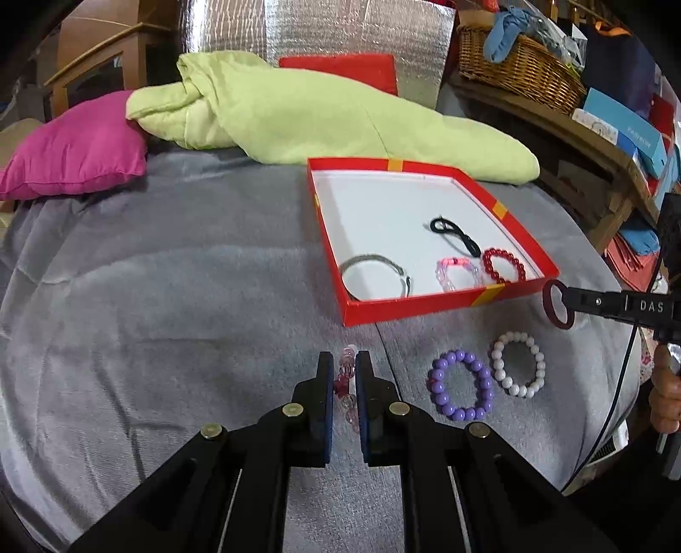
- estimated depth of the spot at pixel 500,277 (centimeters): 24.2
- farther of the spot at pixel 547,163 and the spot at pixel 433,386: spot at pixel 547,163
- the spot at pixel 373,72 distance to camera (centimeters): 67.5
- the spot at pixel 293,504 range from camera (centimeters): 11.7
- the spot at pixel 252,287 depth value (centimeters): 22.4
